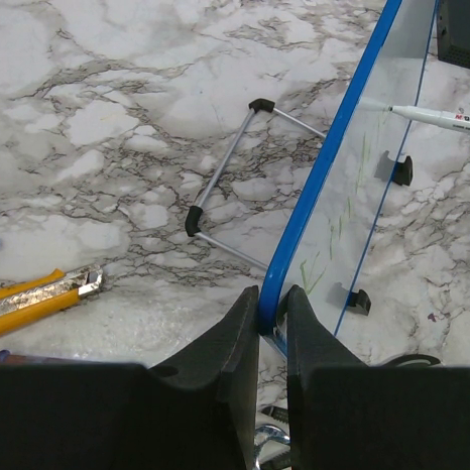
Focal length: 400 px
how far sideways is the yellow utility knife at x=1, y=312 from the tool tip
(1) right 0.199 metres (2) left 0.199 metres
(2)
how far sideways is the white marker from the tool tip
(1) right 0.103 metres (2) left 0.103 metres
(1)
Distance from the jaw tips to the white marker along the approach axis?
(1) 0.075 metres (2) 0.124 metres
(2)
From the camera, how far is the yellow utility knife?
(1) 0.276 metres (2) 0.573 metres (3) 1.190 metres (4) 2.473 metres
(1)
